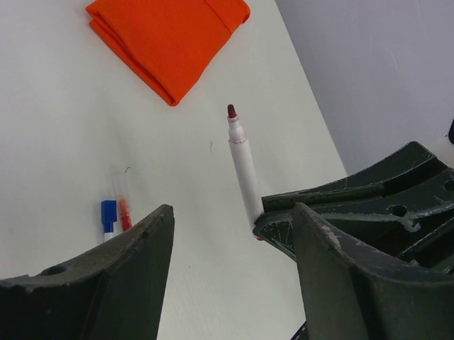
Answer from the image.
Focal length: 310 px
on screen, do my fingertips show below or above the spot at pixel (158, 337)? The fingertips appear above the spot at pixel (158, 337) in the photo.
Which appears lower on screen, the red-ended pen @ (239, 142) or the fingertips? In the shot, the fingertips appear lower than the red-ended pen @ (239, 142).
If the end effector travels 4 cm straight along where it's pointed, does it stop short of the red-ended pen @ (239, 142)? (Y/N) N
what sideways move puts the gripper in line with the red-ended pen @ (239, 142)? About 0.3 cm right, I think.
